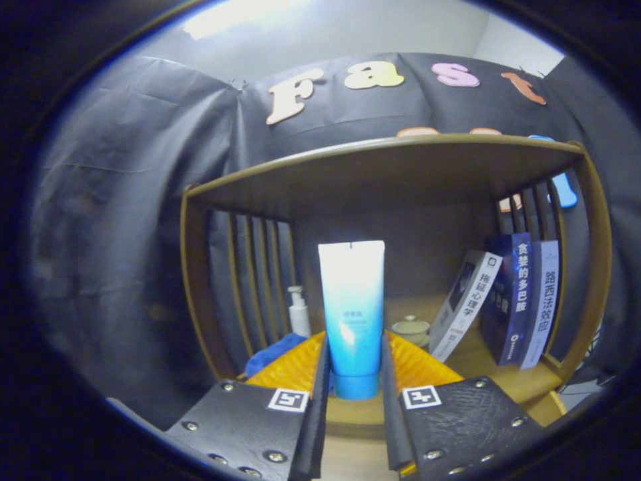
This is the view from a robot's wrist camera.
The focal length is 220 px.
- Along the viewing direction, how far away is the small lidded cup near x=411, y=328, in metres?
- around 0.383 metres
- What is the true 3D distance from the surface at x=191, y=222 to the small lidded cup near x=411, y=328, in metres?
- around 0.453 metres
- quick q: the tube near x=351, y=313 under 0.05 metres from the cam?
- no
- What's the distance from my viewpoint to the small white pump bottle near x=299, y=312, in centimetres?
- around 46.4 centimetres
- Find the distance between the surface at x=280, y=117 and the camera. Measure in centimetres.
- around 75.7 centimetres
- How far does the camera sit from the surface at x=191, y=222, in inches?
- around 11.1 inches
